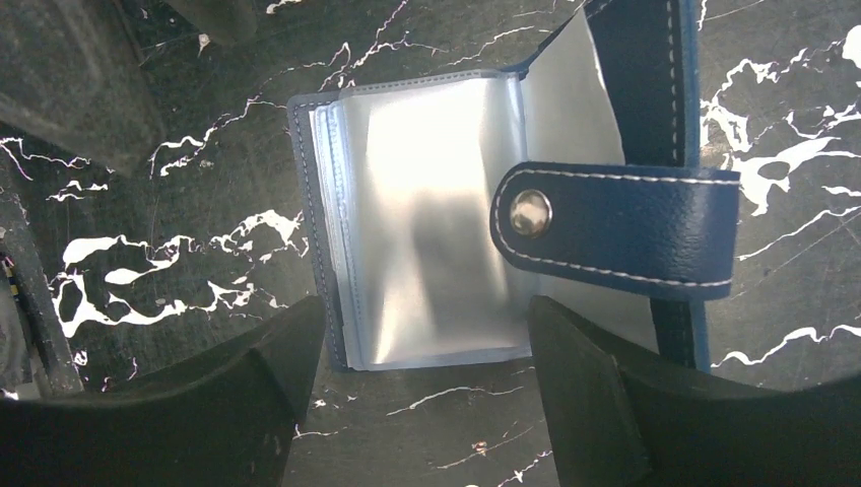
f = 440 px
Which direction, left or right, aligns the end effector with the small metal stud?
Right.
How big is the sideways gap from the hand to the card holder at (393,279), and which way?
0.2 inches left.
How far does the hand have to reach forward to get level with the card holder?
0.4 inches.
